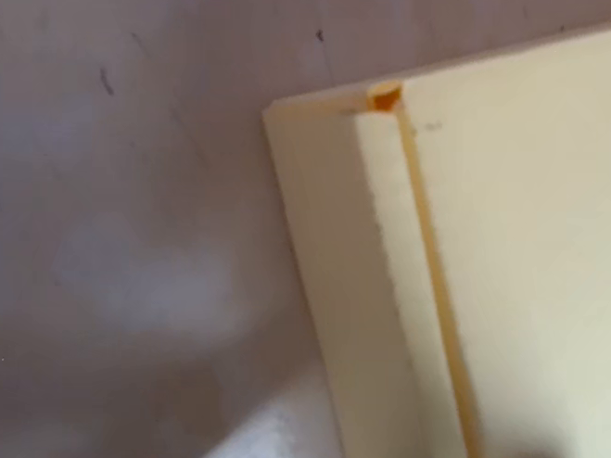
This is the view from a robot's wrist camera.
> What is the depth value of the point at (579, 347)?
approx. 92 mm
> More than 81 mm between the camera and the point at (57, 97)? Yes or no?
yes
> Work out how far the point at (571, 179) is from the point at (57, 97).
approx. 78 mm
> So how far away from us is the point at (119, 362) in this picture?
approx. 113 mm
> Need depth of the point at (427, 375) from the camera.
approx. 86 mm
